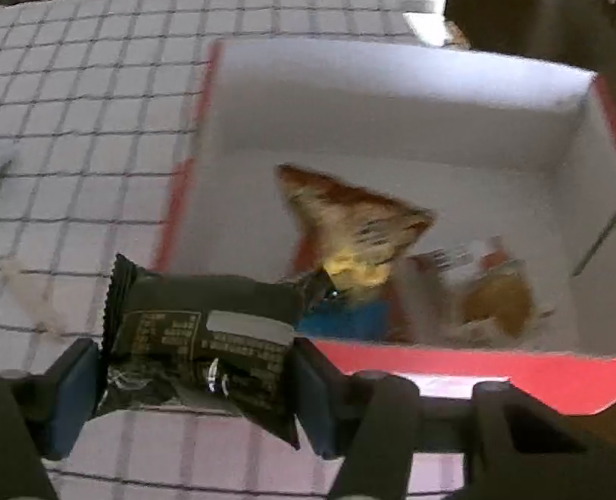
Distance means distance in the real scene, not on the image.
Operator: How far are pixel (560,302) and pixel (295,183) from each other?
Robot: 214 mm
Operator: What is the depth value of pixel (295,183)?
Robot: 339 mm
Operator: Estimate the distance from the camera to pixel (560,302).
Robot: 383 mm
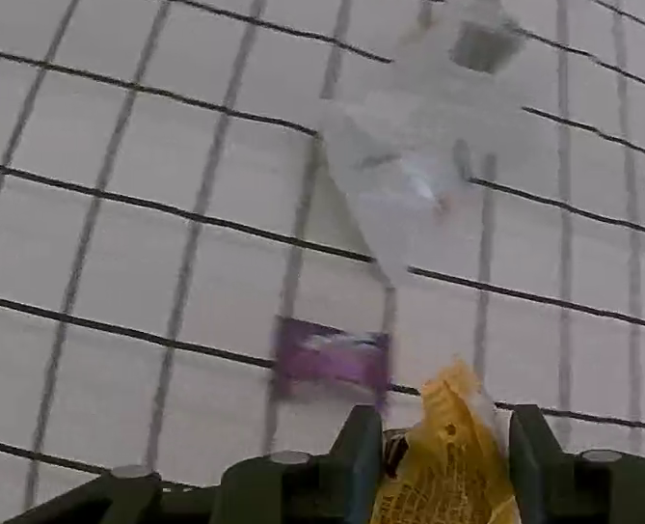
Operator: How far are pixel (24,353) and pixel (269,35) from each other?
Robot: 166 mm
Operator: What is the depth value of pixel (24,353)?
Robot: 231 mm
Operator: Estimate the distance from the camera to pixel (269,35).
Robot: 302 mm
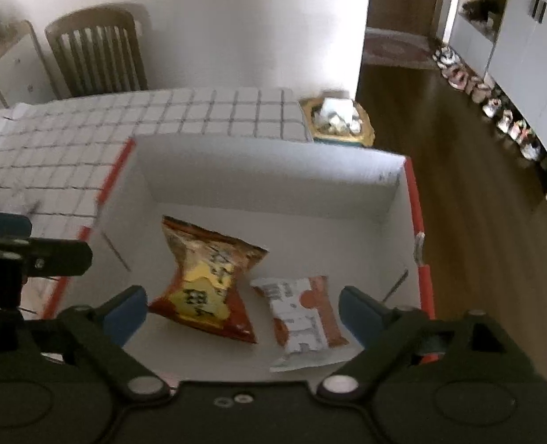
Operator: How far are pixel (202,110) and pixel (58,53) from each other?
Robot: 1004 mm
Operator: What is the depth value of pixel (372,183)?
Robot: 327 mm
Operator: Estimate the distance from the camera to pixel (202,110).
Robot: 508 mm
